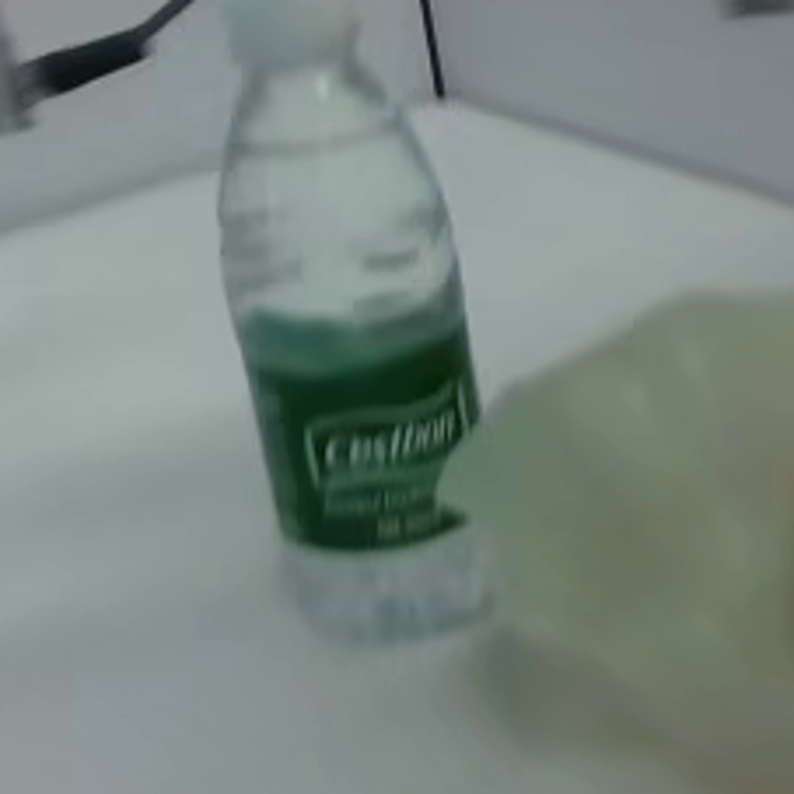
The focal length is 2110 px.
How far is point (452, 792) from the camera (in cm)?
49.3
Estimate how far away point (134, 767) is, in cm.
52.8
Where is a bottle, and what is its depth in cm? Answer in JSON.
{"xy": [341, 264], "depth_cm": 51.9}
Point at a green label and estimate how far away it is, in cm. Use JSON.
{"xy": [362, 438], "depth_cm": 53.2}
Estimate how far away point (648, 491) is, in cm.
56.4
